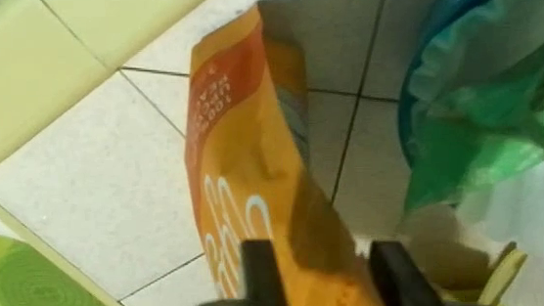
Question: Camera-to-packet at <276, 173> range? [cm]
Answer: I'd estimate 20.8cm.

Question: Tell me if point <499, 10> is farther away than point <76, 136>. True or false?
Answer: false

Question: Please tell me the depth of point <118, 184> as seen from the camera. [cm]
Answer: The depth is 35.6cm.

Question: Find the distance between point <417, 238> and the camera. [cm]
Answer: The camera is 37.0cm from point <417, 238>.

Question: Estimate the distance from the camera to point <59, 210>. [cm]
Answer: Roughly 36.8cm from the viewpoint.

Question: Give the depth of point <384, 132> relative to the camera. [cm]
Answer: Close to 33.6cm.

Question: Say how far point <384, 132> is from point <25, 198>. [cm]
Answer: roughly 18.3cm

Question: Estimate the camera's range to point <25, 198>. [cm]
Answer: Roughly 36.3cm.

